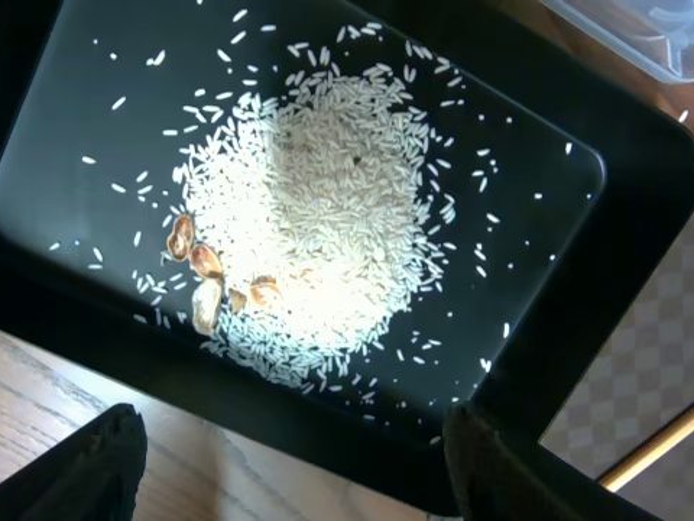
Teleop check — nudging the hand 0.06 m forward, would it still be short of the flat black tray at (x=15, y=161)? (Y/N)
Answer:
Y
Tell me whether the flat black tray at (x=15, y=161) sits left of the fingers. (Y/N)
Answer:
Y
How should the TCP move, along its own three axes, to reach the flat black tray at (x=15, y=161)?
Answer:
0.118 m to the left, then 0.022 m up, then 0.128 m forward
